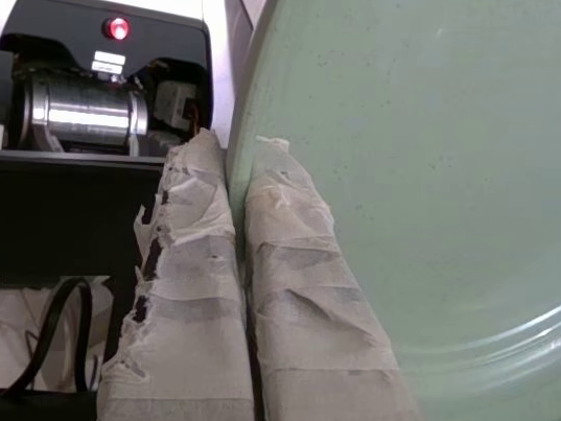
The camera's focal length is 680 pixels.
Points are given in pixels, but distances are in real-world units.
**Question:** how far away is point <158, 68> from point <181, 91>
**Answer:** 1.7 inches.

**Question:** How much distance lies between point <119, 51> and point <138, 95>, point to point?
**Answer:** 2.8 inches.

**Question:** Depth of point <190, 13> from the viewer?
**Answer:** 34.4 inches.

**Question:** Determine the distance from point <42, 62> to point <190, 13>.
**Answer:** 8.1 inches.

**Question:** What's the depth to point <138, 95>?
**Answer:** 35.3 inches.

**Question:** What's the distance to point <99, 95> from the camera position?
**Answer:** 34.0 inches.

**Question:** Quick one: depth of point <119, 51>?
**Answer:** 33.3 inches.

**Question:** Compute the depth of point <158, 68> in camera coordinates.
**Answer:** 35.7 inches.

